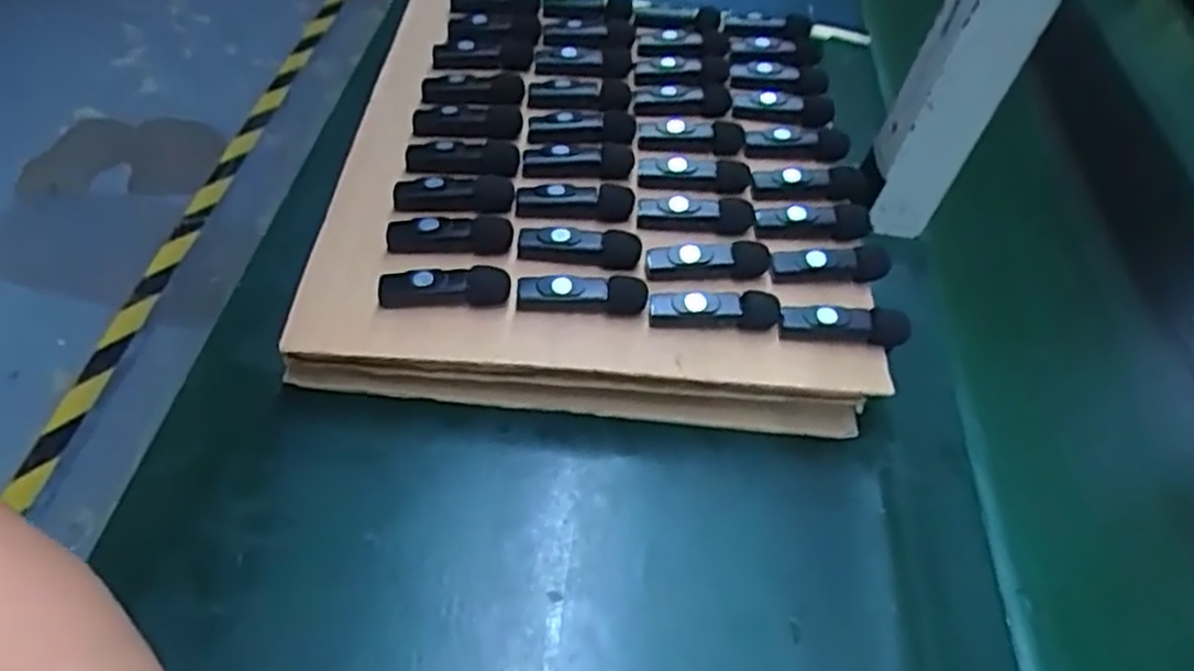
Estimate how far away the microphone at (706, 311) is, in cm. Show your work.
Opposite edges: (648, 310), (780, 310)
Actual size across the view ≈ 6.6 cm
Apparent size = 780 - 648 = 132 px
Focal length ≈ 800 px
Distance from the camera = focal length * actual size / apparent size = 800 * 6.6 / 132 = 40.0 cm
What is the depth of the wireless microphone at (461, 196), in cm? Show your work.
Opposite edges: (392, 194), (513, 194)
Actual size across the view ≈ 6.7 cm
Apparent size = 513 - 392 = 121 px
Distance from the camera = focal length * actual size / apparent size = 800 * 6.7 / 121 = 44.3 cm
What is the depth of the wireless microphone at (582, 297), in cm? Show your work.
Opposite edges: (517, 294), (648, 296)
Actual size across the view ≈ 6.5 cm
Apparent size = sqrt((648 - 517)^2 + (296 - 294)^2) = 131 px
Distance from the camera = focal length * actual size / apparent size = 800 * 6.5 / 131 = 39.7 cm
